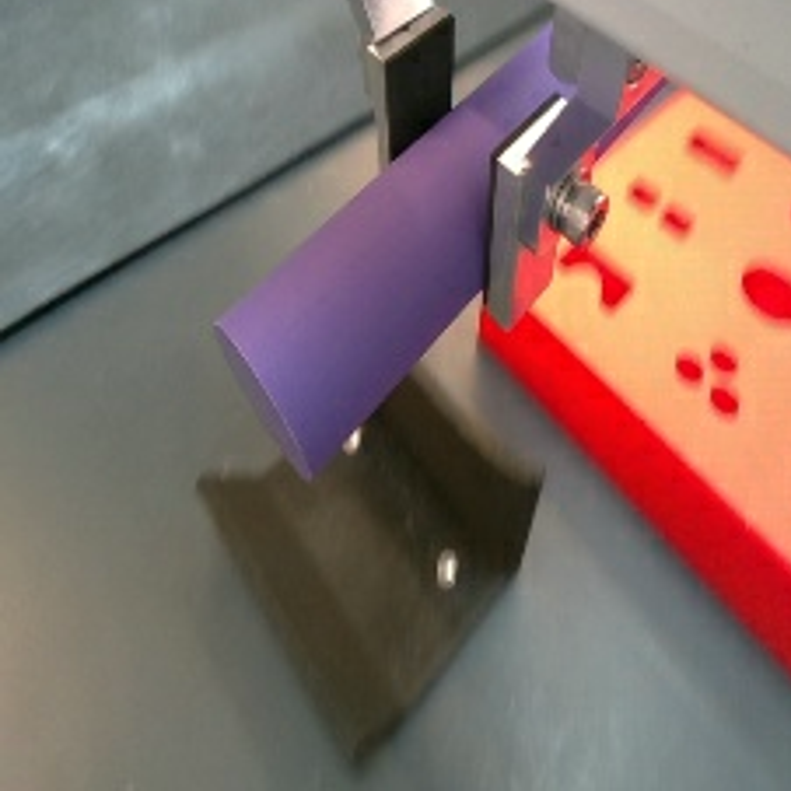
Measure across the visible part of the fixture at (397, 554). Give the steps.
Physical size ≈ 11.9 cm
Edge pixels: (272, 624), (535, 478)
Apparent size = √((535 − 272)² + (624 − 478)²) = 301 px
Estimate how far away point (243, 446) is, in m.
0.31
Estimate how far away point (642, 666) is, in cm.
25.8
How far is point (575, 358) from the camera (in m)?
0.29
